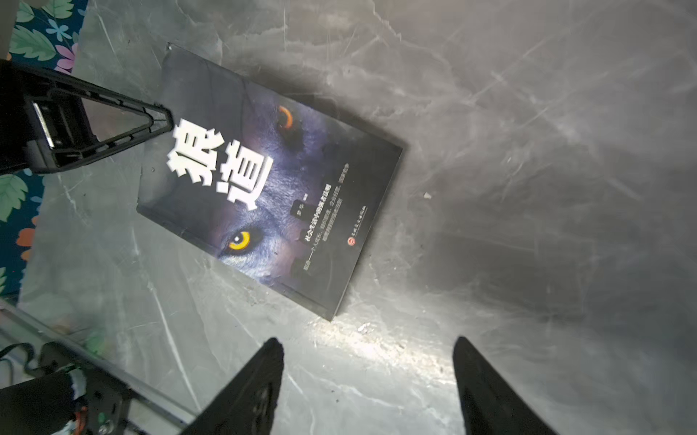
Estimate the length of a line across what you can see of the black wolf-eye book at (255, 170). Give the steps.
Real size: about 14.6 cm
Opposite edges: (216, 257), (288, 98)
Size in pixels = sqrt((288 - 216)^2 + (257 - 98)^2) = 175 px
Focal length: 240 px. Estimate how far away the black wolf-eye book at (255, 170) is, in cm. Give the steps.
Depth = focal length * real size / size in pixels = 240 * 14.6 / 175 = 20.0 cm
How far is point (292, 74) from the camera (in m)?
0.263
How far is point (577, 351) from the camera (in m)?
0.155
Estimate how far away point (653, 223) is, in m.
0.150
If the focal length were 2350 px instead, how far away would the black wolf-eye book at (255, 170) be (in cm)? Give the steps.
Depth = focal length * real size / size in pixels = 2350 * 14.6 / 175 = 196.1 cm
